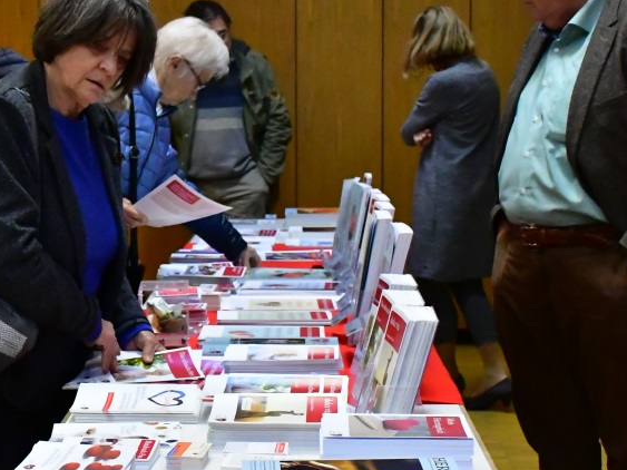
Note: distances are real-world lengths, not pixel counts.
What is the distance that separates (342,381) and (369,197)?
0.88 meters

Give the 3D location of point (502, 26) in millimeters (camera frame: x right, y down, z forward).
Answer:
(970, -1075, 7192)

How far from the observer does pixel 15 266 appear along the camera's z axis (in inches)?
89.7

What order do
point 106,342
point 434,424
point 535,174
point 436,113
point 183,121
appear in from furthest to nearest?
point 183,121, point 436,113, point 535,174, point 106,342, point 434,424

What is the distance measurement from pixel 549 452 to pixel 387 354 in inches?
54.4

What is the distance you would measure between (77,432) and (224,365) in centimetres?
53

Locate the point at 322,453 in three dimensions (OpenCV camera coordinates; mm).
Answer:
(13, 328, 2023)

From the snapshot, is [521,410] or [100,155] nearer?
[100,155]

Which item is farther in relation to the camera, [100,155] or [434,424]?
[100,155]

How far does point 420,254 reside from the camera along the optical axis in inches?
225

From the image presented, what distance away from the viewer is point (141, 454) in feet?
6.55

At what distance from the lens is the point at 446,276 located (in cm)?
566

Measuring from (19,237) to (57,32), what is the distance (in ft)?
1.16

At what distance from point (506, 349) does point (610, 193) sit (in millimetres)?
587

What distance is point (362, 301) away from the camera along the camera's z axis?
287cm

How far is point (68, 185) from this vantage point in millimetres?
2376

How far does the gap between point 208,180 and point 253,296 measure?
10.5 ft

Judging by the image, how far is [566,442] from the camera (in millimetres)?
3411

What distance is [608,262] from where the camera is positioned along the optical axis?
3104 millimetres

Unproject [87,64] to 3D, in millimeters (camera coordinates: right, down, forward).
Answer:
(-386, -292, 2306)

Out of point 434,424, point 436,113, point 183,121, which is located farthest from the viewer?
point 183,121

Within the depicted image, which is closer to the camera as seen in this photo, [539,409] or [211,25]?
[539,409]

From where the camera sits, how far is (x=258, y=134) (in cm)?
690
